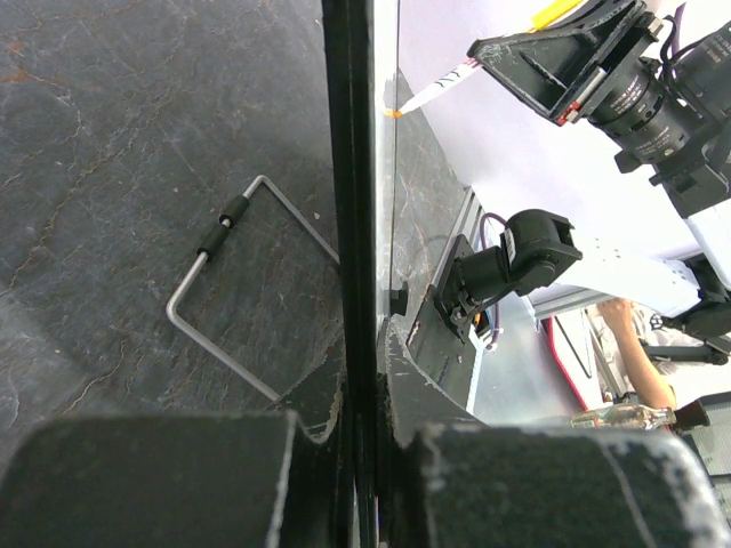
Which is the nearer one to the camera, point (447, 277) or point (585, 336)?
point (447, 277)

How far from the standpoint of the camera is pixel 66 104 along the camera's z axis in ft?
0.74

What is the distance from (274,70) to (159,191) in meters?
0.21

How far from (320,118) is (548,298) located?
2.182 ft

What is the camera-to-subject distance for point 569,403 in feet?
2.95

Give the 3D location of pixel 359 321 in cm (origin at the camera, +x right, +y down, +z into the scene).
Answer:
(-0.2, 0.8, 7.8)

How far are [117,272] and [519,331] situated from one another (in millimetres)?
684

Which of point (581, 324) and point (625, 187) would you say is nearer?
point (625, 187)

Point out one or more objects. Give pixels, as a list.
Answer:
- bent wire stand (190,277)

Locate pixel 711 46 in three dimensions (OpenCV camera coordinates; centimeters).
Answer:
(26.8, -18.1, 35.1)

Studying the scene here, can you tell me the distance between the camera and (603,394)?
1.12m

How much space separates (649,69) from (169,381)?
16.55 inches

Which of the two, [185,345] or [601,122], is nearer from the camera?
[185,345]

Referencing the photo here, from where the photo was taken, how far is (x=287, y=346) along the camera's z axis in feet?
0.98

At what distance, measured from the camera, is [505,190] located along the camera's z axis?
2.723 ft

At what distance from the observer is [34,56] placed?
0.22 meters

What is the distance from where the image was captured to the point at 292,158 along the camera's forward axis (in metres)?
0.38

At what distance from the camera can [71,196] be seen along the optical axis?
0.21m
